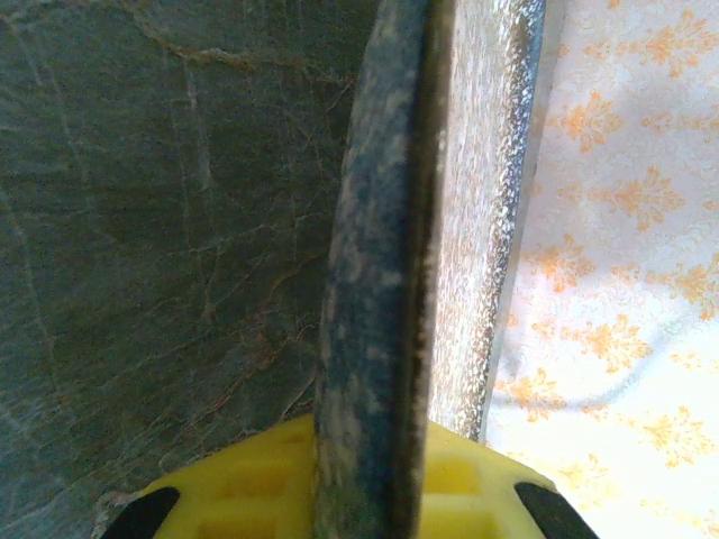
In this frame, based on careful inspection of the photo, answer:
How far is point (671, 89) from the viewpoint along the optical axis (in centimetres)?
40.7

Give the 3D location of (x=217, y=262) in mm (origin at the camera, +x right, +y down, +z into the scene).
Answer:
(-30, -2, 98)

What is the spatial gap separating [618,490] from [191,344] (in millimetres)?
486

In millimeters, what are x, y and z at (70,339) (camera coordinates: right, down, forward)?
(-48, 12, 74)

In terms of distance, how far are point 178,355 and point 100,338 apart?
1.8 cm

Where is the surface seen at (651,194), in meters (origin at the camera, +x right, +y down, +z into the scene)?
(0.282, -0.072, 0.415)

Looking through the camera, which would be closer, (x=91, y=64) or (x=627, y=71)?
(x=91, y=64)

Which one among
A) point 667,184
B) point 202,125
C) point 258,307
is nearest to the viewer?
point 202,125

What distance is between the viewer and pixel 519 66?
0.216m

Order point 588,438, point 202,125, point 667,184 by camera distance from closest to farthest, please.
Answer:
point 202,125
point 667,184
point 588,438

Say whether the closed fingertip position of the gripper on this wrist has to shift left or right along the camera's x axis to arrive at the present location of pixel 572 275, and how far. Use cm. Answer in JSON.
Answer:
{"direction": "right", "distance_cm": 22.2}

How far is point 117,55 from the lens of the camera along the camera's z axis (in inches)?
2.82

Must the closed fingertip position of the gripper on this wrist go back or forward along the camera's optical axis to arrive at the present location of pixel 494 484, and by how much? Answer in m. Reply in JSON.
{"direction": "back", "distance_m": 0.032}

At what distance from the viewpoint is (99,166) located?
0.072 meters

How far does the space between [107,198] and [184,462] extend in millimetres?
62

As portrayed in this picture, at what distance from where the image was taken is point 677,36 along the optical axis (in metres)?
0.405

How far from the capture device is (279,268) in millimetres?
117

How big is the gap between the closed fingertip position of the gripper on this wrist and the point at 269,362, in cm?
3.8

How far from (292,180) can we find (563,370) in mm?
428

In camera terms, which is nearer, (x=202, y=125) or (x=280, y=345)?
(x=202, y=125)

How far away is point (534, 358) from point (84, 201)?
1.549 ft

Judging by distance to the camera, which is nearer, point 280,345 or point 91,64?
point 91,64

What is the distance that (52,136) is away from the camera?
66 millimetres

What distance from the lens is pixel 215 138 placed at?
0.091m

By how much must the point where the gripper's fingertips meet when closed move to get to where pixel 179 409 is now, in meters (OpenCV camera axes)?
(-0.040, -0.004, 0.003)

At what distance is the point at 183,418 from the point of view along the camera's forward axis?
3.85 inches

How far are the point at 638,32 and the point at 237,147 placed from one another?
48.4 cm
